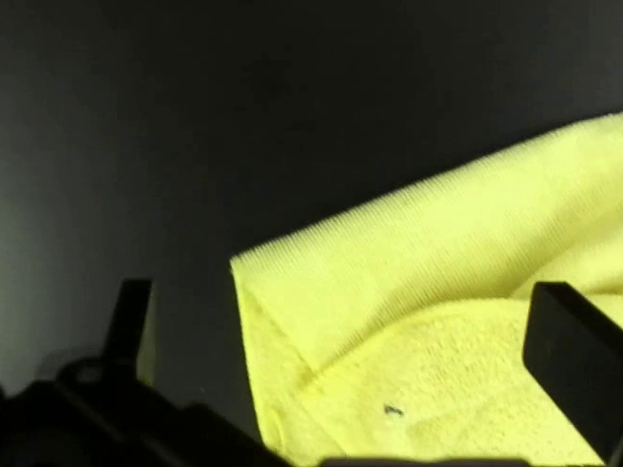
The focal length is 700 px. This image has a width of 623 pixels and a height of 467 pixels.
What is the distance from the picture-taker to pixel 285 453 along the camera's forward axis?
1.101 feet

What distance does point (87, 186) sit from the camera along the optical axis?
325mm

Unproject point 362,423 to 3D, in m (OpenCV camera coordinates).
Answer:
(0.022, 0.087, 0.328)

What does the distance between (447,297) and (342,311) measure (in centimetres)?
4.6

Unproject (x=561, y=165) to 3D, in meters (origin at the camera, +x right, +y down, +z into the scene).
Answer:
(0.104, -0.029, 0.313)

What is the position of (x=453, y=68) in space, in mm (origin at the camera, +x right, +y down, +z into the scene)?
(60, -72, 312)

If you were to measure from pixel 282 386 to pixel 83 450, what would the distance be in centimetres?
22.8

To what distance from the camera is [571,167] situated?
313mm

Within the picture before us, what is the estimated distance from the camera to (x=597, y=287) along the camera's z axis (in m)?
0.315

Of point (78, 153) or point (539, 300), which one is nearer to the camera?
point (539, 300)

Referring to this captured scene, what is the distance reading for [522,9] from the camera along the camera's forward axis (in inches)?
12.10

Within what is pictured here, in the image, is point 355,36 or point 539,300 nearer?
point 539,300

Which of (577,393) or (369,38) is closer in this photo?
(577,393)

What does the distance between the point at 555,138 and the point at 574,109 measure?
0.049ft

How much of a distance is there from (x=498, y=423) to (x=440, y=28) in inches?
6.87

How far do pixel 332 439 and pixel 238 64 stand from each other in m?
0.178

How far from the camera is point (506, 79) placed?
1.025 feet

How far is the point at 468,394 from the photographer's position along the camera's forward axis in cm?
32.0

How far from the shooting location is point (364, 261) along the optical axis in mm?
320

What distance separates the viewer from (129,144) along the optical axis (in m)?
0.321

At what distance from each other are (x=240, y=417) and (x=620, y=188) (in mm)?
199
